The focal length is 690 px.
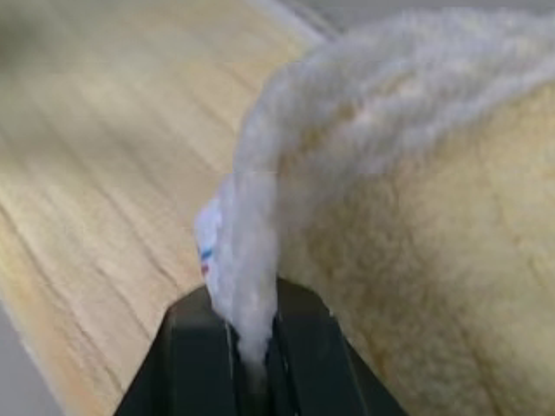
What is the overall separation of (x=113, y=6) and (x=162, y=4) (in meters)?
0.016

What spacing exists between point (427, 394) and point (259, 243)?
3.3cm

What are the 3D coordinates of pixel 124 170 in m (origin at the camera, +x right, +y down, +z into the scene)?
(-0.040, -0.010, 0.174)

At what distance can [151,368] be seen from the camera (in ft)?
0.228

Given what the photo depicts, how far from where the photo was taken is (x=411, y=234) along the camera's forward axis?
0.359ft

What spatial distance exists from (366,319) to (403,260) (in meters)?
0.012

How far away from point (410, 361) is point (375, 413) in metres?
0.033

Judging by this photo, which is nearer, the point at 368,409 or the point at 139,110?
the point at 368,409

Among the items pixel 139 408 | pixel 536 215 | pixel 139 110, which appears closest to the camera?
pixel 139 408

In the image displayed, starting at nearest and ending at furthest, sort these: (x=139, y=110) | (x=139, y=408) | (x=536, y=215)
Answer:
(x=139, y=408) < (x=536, y=215) < (x=139, y=110)

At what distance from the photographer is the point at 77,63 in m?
0.203

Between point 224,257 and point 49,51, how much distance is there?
15.0 cm

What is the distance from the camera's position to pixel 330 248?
10.8 cm

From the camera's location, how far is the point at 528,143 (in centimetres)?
11.7

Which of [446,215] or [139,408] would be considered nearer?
[139,408]

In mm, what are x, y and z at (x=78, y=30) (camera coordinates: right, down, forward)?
(-62, -56, 211)

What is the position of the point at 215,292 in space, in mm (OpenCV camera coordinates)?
(-7, 10, 80)

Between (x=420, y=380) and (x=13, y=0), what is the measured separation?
0.625ft

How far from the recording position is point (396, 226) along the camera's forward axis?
11.0 cm

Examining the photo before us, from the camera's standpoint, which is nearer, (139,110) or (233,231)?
(233,231)

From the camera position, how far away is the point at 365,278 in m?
0.105

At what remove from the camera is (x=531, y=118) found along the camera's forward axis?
119 mm

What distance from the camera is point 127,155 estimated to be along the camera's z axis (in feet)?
0.583
